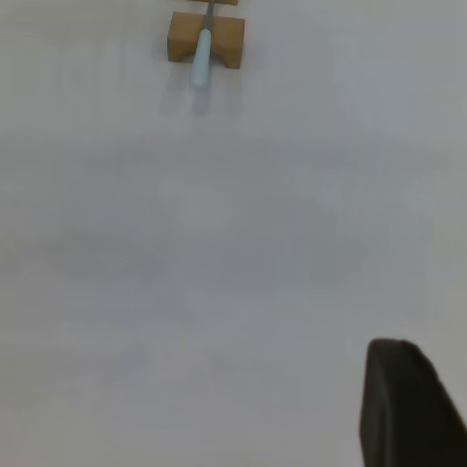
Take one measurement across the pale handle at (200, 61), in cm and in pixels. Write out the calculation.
Physical size: about 4.8 cm
Endpoints: (198, 88), (203, 29)
Apparent size = sqrt((203 - 198)^2 + (88 - 29)^2) = 59 px
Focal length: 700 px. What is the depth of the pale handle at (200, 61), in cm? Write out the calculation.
Distance from the camera = focal length * physical size / apparent size = 700 * 4.8 / 59 = 56.9 cm
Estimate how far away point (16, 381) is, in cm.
46.1
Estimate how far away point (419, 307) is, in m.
0.49
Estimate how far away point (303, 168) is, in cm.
54.2
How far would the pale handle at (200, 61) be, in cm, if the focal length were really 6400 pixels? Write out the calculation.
Distance from the camera = focal length * physical size / apparent size = 6400 * 4.8 / 59 = 520.7 cm
